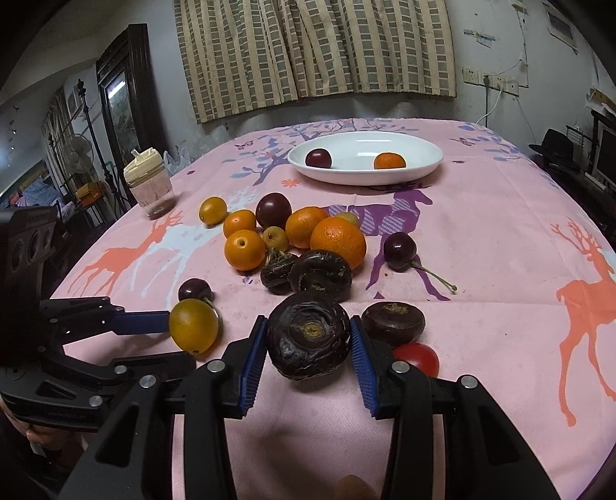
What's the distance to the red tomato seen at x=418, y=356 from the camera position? 10.3 cm
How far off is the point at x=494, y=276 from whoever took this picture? 15.3 cm
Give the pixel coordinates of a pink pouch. pink pouch not visible
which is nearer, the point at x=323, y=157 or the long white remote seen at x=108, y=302 no long white remote visible
